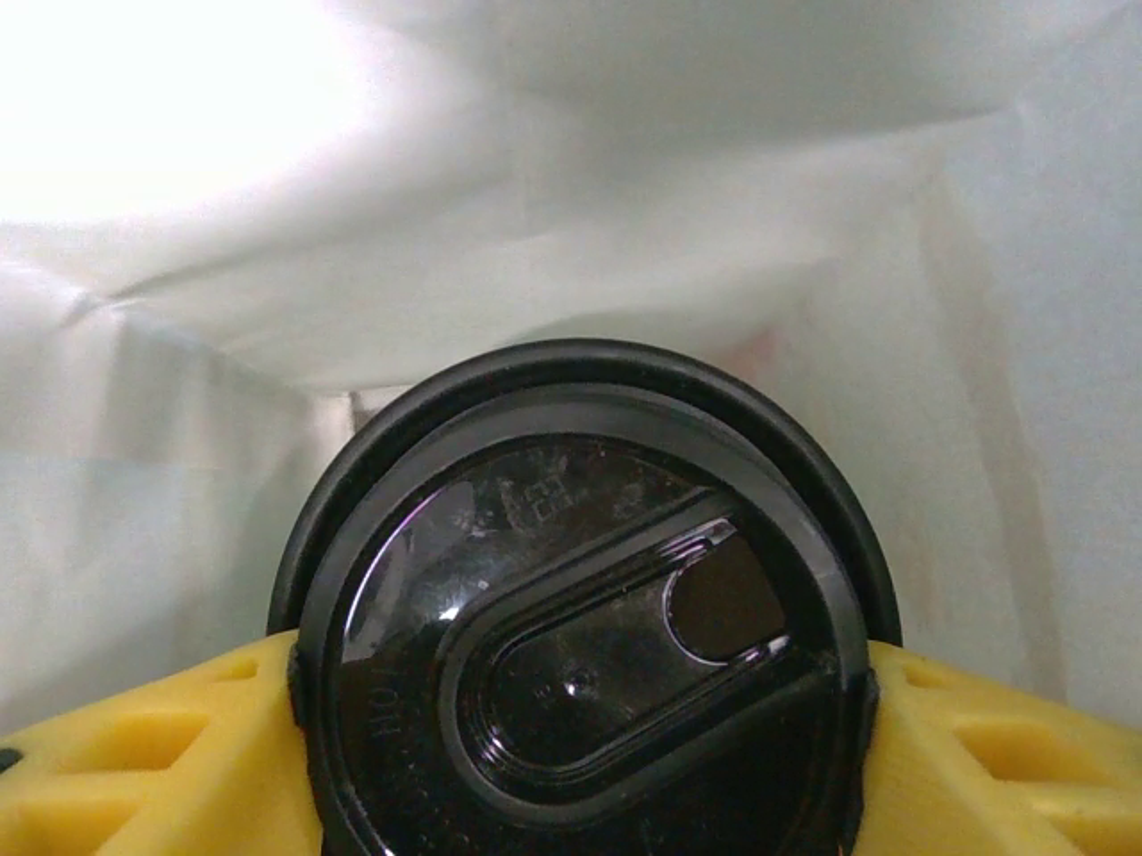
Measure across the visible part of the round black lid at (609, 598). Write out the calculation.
Real size ≈ 8.3 cm
Edge pixels: (275, 600), (892, 597)
Size in the image = √((892 - 275)² + (600 - 597)²) = 617 px
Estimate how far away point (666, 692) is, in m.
0.083
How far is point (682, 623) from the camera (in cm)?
8.5
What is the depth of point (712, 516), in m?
0.084
